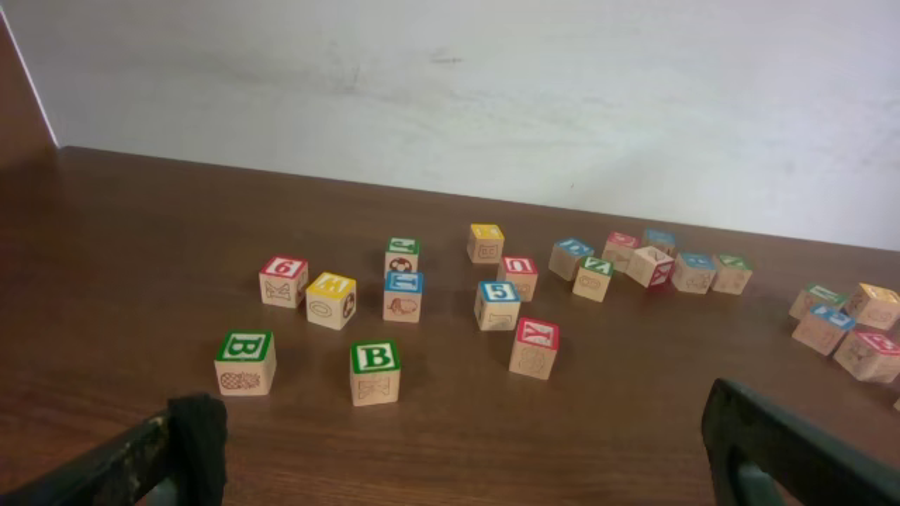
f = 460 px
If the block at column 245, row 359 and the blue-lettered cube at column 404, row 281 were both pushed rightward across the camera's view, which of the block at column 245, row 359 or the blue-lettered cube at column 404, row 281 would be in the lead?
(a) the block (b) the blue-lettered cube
b
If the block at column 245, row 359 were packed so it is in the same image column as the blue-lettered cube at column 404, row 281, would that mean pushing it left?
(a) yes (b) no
b
